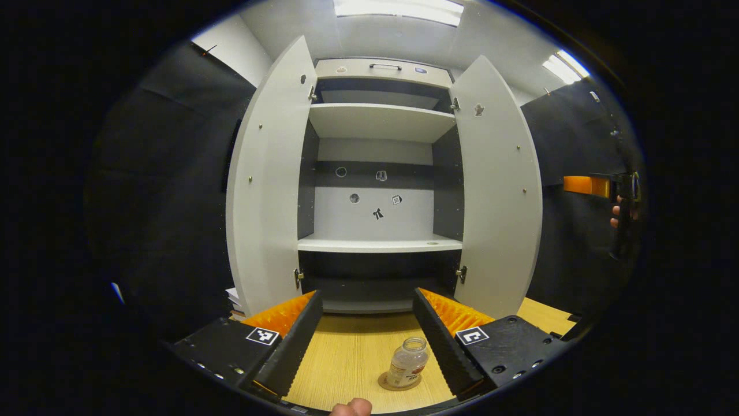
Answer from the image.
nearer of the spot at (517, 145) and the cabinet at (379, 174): The spot at (517, 145).
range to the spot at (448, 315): 3.7 in.
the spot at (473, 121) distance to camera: 15.1 in.
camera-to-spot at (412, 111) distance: 18.3 in.
